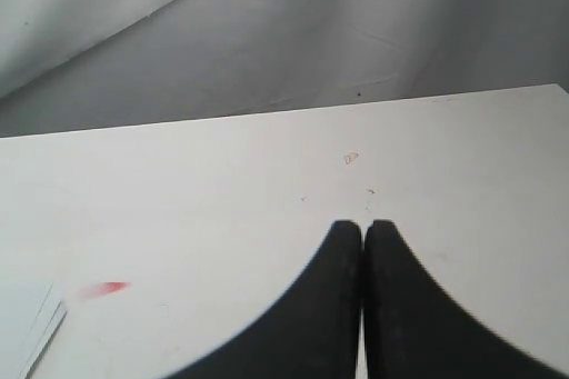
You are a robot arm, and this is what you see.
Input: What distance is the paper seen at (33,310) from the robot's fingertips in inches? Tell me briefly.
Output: The gap from the gripper tips to the paper seen at (33,310) is around 14.3 inches.
